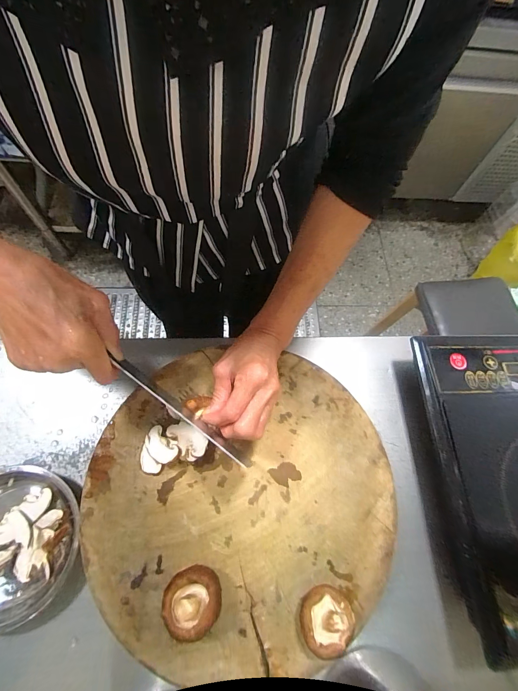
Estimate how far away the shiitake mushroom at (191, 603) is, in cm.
30.0
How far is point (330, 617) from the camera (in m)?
0.290
